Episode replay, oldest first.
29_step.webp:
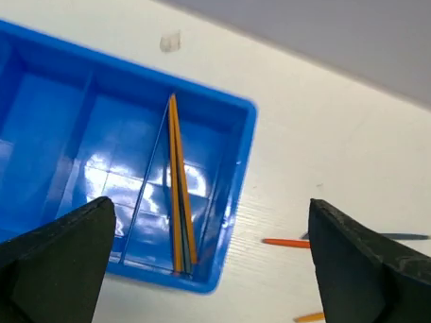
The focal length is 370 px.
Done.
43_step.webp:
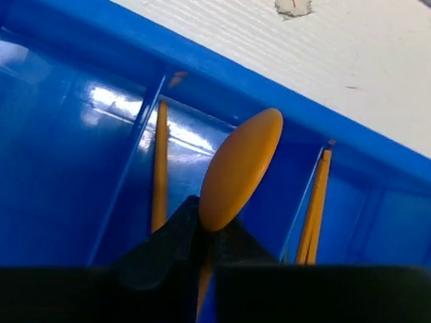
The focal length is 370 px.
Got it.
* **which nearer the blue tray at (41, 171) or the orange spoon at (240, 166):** The orange spoon.
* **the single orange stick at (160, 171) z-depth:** 8.4 in.
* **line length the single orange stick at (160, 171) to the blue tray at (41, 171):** 2.5 in.
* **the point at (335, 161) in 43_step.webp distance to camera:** 8.7 in.
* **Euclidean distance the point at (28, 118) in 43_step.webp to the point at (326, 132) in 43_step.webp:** 5.9 in.
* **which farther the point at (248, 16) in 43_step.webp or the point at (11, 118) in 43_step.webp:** The point at (248, 16) in 43_step.webp.
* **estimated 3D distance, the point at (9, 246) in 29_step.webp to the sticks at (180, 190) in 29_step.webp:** 12.3 in.
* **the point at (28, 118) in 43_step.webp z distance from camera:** 7.7 in.
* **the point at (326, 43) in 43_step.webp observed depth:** 9.6 in.
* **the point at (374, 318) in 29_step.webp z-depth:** 3.2 in.
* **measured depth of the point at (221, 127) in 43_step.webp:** 8.8 in.
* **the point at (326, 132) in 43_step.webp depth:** 6.1 in.
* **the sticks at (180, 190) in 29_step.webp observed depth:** 16.0 in.
